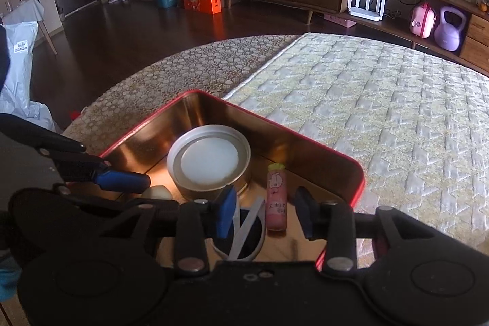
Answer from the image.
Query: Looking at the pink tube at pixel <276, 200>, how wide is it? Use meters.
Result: 0.017 m
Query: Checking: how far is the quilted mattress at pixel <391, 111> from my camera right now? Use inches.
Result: 11.9 in
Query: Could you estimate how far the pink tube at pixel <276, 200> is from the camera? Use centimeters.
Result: 19.4 cm
